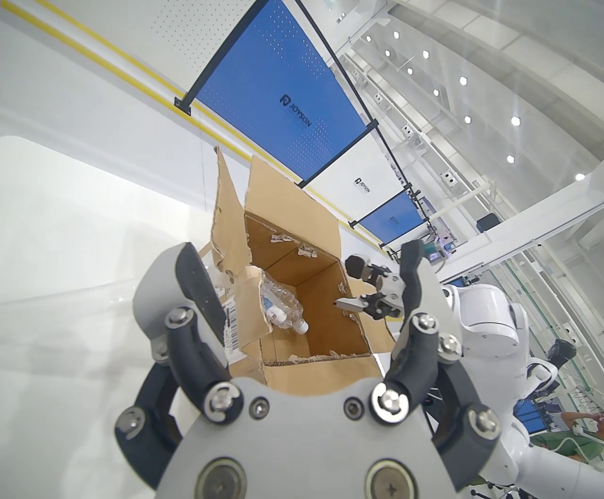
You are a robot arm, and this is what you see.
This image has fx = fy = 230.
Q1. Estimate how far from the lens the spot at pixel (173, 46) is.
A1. 1.45 m.

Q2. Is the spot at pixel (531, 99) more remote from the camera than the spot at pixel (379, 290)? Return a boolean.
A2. True

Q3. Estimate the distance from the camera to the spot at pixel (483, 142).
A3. 5.32 m.

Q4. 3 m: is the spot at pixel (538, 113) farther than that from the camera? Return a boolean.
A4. True

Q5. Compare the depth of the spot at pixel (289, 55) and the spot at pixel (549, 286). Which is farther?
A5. The spot at pixel (549, 286).

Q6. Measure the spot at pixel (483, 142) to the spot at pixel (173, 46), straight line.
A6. 6.66 m.

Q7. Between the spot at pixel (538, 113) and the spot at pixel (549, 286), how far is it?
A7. 4.01 m.

